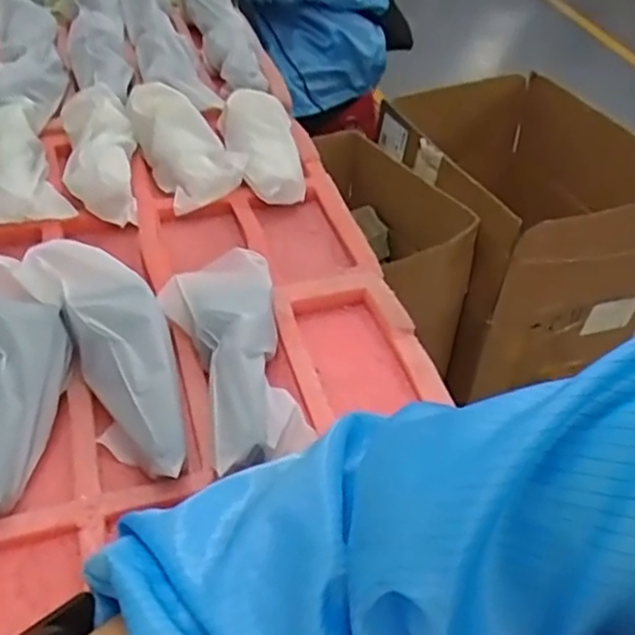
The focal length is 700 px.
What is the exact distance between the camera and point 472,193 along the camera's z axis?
3.705ft

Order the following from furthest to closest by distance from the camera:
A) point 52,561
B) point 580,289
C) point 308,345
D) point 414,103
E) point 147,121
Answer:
point 414,103 → point 580,289 → point 147,121 → point 308,345 → point 52,561

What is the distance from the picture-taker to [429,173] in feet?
4.15

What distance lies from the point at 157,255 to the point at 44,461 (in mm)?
225

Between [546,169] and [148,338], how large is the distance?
4.075 ft

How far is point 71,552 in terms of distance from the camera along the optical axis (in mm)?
419

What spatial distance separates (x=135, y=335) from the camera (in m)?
0.48

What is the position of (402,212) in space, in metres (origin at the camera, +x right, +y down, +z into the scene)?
(0.157, -0.195, 1.297)

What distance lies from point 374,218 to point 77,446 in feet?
3.05

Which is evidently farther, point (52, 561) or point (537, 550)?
point (52, 561)

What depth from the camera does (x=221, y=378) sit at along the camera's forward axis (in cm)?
46.5

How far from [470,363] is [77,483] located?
3.077 feet

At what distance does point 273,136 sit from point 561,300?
2.438 feet

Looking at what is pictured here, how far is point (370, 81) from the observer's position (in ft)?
4.64

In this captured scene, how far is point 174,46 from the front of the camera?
824 millimetres

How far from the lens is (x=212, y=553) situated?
323 millimetres

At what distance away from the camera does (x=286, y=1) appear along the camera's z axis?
4.119 ft

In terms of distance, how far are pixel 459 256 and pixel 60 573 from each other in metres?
0.86

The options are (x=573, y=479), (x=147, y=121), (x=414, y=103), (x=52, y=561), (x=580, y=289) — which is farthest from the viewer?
(x=414, y=103)

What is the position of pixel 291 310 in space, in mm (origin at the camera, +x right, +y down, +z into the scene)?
(-21, -6, 566)

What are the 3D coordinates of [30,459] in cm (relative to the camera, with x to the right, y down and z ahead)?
(-18.4, 9.2, 44.4)

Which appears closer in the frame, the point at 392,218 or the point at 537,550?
the point at 537,550

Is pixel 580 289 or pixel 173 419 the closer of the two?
pixel 173 419
